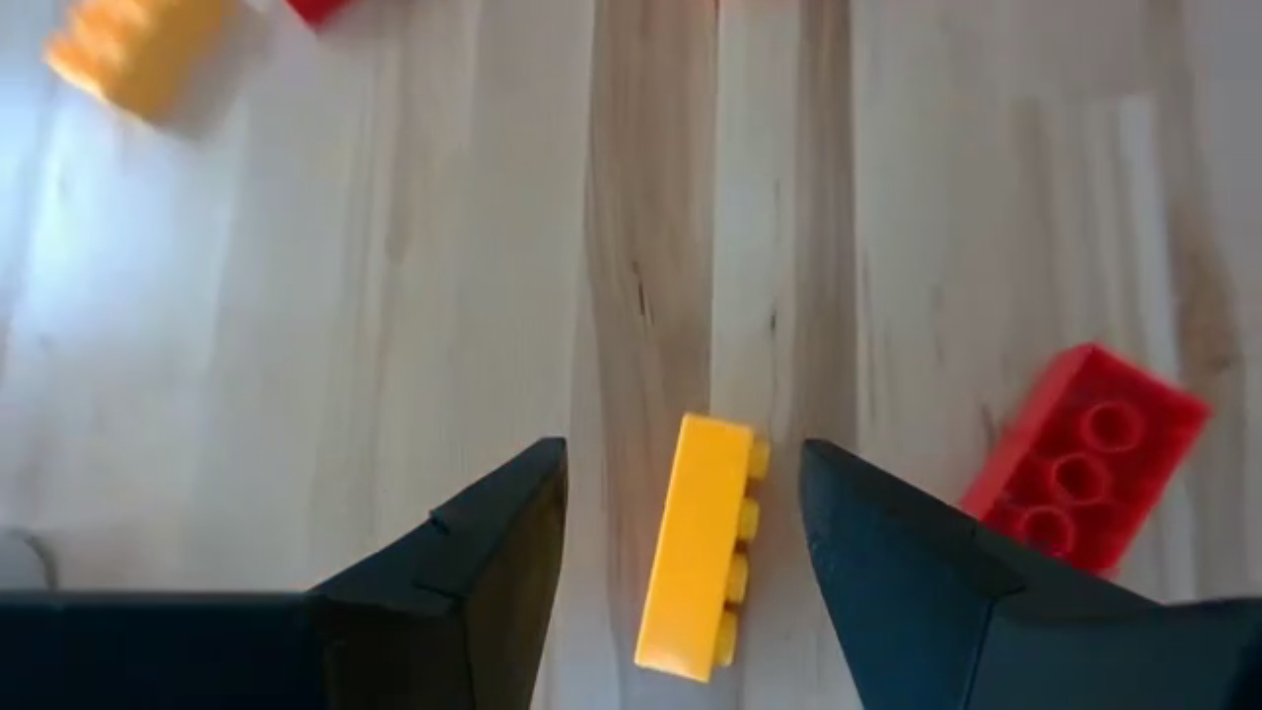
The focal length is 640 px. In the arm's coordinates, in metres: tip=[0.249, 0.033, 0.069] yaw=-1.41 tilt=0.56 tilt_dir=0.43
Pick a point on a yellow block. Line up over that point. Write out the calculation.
Yellow block: pixel (701, 547)
Spot straight below the gripper: (713, 475)
Offset right in the picture ≈ -0.004 m
Offset up in the picture ≈ -0.019 m
Picture right, in the arm's axes = (cos(yaw), sin(yaw)) = (cos(-1.41), sin(-1.41)) = (0.160, -0.987)
Picture up, in the arm's axes = (-sin(yaw), cos(yaw)) = (0.987, 0.160)
Move = offset right × picture right + offset up × picture up = -0.004 × (0.160, -0.987) + (-0.019) × (0.987, 0.160) = (-0.019, 0.001) m
New position = tip + move = (0.249, 0.033) + (-0.019, 0.001) = (0.230, 0.034) m
Length of the move = √((-0.019)² + 0.001²) = 0.019 m
Lined up already (within 0.02 m)? 0.019 < 0.02, so yes
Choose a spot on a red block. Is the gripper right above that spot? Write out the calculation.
Red block: pixel (1083, 454)
Spot straight below the gripper: (713, 475)
Offset right in the picture ≈ 0.094 m
Offset up in the picture ≈ 0.005 m
Picture right, in the arm's axes = (cos(yaw), sin(yaw)) = (cos(-1.41), sin(-1.41)) = (0.160, -0.987)
Picture up, in the arm's axes = (-sin(yaw), cos(yaw)) = (0.987, 0.160)
Move = offset right × picture right + offset up × picture up = 0.094 × (0.160, -0.987) + 0.005 × (0.987, 0.160) = (0.020, -0.092) m
New position = tip + move = (0.249, 0.033) + (0.020, -0.092) = (0.269, -0.059) m
Length of the move = √(0.020² + (-0.092)²) = 0.094 m
Lined up (within 0.02 m)? 0.094 ≥ 0.02, so no
